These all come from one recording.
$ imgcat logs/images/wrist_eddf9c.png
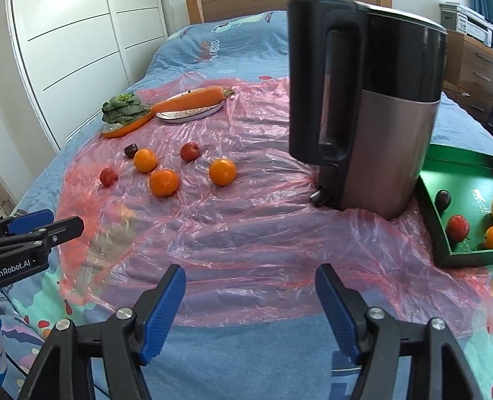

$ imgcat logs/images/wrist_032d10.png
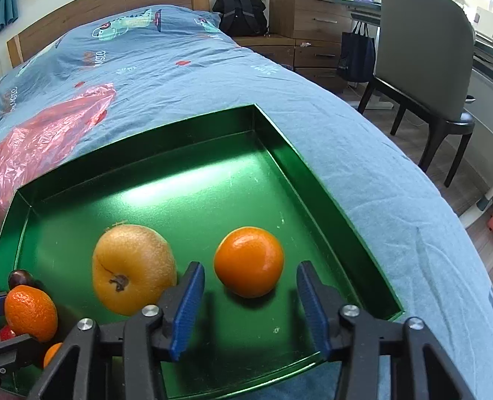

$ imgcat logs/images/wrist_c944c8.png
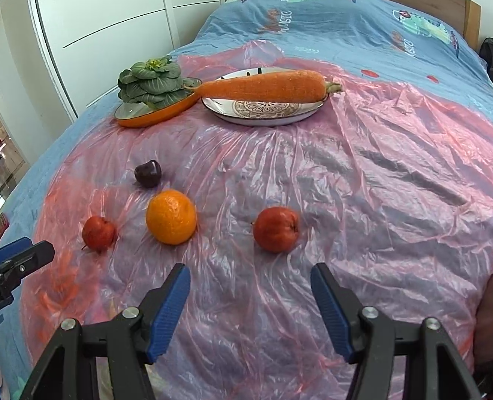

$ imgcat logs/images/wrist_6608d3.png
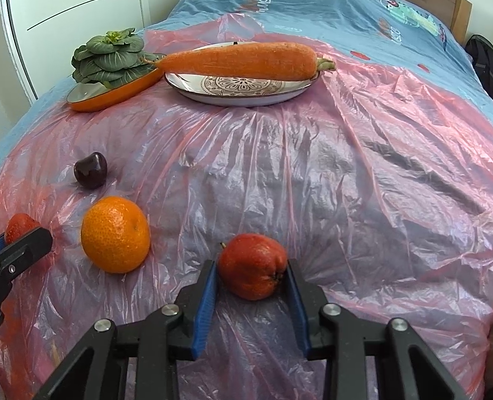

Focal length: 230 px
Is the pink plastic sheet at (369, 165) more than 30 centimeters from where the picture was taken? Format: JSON {"value": false}
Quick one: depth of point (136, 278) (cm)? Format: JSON {"value_cm": 11.6}
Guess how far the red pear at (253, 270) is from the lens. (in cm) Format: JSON {"value_cm": 10.0}
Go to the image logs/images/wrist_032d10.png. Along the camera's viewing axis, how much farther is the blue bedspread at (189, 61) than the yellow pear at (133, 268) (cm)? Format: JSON {"value_cm": 42.7}
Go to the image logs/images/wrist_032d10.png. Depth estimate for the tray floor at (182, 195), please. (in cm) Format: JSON {"value_cm": 18.6}
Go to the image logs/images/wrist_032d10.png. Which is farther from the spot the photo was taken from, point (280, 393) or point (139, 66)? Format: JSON {"value": "point (139, 66)"}
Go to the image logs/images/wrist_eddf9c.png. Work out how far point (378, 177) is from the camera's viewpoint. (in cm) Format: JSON {"value_cm": 21.6}
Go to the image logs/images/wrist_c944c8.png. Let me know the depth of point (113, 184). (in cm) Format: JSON {"value_cm": 23.2}
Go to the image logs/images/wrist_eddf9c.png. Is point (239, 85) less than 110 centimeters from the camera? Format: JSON {"value": true}
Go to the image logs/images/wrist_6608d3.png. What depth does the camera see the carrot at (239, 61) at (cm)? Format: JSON {"value_cm": 22.0}
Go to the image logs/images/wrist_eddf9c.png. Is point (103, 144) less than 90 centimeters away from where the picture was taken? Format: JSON {"value": true}
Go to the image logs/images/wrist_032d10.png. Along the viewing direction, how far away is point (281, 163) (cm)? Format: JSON {"value_cm": 19.5}
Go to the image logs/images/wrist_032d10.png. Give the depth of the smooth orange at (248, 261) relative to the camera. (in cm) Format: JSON {"value_cm": 11.3}
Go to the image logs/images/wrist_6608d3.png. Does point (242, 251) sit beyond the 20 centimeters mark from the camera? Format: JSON {"value": false}
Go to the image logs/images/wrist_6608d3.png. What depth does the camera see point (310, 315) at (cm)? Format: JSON {"value_cm": 7.3}
